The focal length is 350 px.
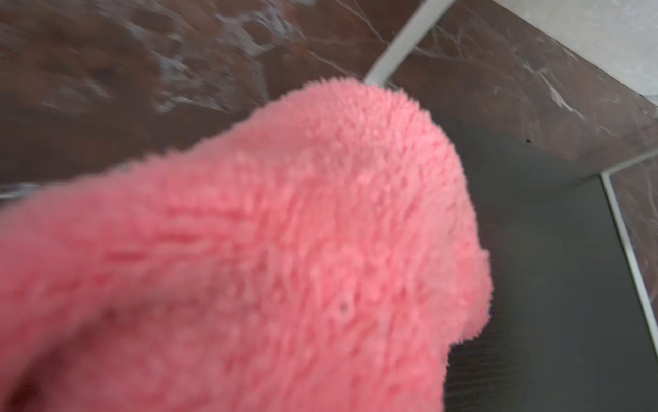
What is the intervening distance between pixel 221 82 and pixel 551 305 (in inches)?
10.27

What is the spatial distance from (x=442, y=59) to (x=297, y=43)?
137 millimetres

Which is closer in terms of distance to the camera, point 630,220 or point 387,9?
point 387,9

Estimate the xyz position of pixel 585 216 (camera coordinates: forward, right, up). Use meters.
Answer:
(0.292, 0.238, -0.010)

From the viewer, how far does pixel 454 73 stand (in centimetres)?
28.6

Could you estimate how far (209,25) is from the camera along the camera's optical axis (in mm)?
200

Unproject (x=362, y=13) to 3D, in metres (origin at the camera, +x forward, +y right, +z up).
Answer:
(0.257, 0.027, 0.141)

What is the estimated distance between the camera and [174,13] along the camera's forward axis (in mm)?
193

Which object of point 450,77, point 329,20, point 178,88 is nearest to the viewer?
point 178,88

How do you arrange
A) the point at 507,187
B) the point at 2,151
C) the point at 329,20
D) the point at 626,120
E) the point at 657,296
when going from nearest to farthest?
the point at 2,151
the point at 329,20
the point at 507,187
the point at 657,296
the point at 626,120

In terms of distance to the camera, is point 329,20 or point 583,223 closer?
point 329,20

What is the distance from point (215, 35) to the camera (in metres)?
0.20

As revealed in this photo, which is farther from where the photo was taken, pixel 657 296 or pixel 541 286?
pixel 657 296

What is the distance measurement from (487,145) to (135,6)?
25.0cm

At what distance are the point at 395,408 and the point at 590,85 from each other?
519mm

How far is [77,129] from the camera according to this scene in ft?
0.53

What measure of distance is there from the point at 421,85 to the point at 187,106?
17.0cm

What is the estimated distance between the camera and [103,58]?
17.3cm

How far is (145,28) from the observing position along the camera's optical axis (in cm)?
18.5

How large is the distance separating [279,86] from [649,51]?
0.61m

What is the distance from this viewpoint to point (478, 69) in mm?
304

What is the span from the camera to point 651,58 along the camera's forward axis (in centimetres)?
46.5

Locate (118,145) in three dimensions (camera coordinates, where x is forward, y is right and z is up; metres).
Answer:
(0.165, -0.091, 0.026)
